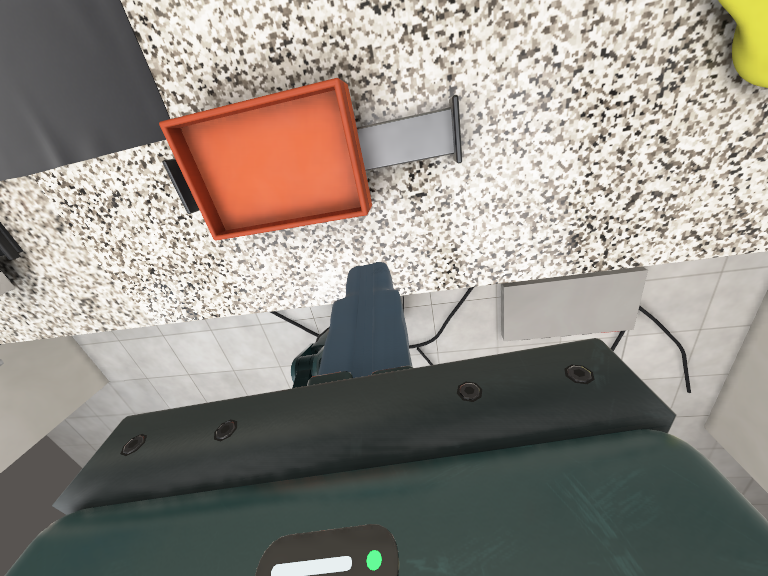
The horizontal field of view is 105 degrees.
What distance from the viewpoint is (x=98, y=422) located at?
211.9 centimetres

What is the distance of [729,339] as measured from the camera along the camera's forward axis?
1380 millimetres

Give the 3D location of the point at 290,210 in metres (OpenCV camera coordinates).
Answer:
(-0.087, -0.072, 0.277)

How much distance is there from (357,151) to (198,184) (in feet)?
0.476

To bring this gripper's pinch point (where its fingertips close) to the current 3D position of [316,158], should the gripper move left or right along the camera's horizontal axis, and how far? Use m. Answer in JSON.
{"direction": "left", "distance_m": 0.051}

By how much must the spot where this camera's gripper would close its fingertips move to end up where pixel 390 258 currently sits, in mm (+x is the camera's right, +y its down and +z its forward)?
(13, -29, 171)

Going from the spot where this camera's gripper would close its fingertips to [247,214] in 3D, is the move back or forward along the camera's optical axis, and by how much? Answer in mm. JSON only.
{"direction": "forward", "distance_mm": 130}

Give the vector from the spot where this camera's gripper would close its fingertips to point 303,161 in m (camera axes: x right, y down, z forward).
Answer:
(-0.063, -0.105, 0.103)

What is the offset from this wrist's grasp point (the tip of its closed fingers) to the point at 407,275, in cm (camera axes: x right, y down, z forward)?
(3.3, -1.0, 17.9)

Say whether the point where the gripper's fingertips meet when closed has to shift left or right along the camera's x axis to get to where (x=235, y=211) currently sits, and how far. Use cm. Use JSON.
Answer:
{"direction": "left", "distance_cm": 13.5}

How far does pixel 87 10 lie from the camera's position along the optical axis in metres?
0.241

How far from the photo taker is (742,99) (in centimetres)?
23.4

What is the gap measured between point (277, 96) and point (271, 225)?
0.101 meters

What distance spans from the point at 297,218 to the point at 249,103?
0.093 m

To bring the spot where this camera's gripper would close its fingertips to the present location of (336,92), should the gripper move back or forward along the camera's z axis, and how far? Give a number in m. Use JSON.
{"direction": "forward", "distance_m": 0.062}

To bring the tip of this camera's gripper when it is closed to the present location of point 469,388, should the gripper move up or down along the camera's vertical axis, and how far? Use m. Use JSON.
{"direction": "down", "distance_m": 0.023}

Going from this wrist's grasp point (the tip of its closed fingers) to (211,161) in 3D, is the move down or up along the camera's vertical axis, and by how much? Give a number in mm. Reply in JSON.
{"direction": "up", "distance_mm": 108}

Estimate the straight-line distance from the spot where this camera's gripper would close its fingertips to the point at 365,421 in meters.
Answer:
0.100

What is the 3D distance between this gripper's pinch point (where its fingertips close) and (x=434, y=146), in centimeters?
16.7

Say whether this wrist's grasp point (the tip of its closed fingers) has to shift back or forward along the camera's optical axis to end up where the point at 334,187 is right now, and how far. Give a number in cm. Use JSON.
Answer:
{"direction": "forward", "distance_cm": 11.1}
